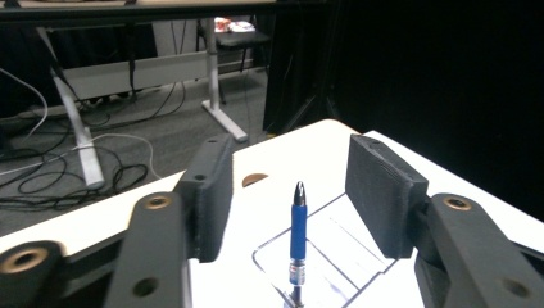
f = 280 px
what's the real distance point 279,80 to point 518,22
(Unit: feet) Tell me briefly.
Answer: The estimated distance from point 518,22 to point 279,80 is 2.9 ft.
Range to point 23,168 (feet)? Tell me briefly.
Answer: Point 23,168 lies at roughly 4.2 ft from the camera.
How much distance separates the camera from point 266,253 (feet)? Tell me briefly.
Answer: Relative to the camera, point 266,253 sits at a depth of 1.0 ft.
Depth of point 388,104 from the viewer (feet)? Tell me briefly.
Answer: From the lens, point 388,104 is about 3.8 ft away.
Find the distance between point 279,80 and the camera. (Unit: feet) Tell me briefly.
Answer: The camera is separated from point 279,80 by 4.5 ft.
